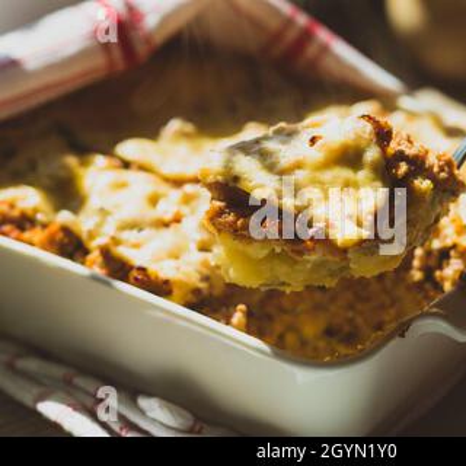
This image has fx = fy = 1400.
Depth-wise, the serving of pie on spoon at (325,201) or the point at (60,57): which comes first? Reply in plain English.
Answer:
Comparing how far the serving of pie on spoon at (325,201) and the point at (60,57) are from the camera, the nearer is the serving of pie on spoon at (325,201).
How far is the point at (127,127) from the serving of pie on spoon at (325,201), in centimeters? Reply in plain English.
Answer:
The serving of pie on spoon at (325,201) lies at a distance from the point at (127,127) of about 17.9 cm.
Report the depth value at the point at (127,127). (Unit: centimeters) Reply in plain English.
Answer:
In camera coordinates, the point at (127,127) has a depth of 66.1 cm.
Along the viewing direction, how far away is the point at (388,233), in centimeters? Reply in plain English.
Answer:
The camera is separated from the point at (388,233) by 51.2 cm.
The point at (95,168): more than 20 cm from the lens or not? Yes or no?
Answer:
Yes
